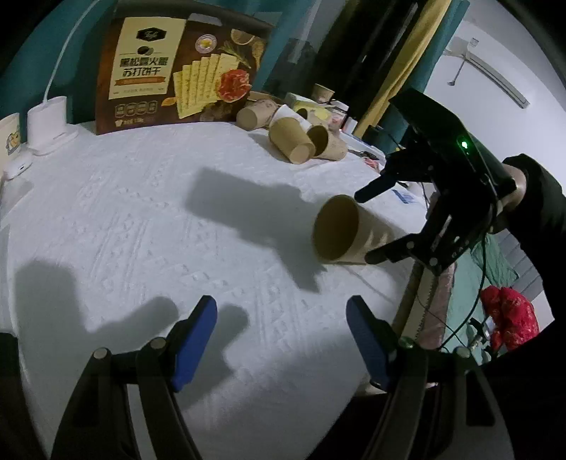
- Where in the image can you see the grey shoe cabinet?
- I don't see any grey shoe cabinet in this image.
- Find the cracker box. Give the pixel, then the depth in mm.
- (177, 67), 254 millimeters
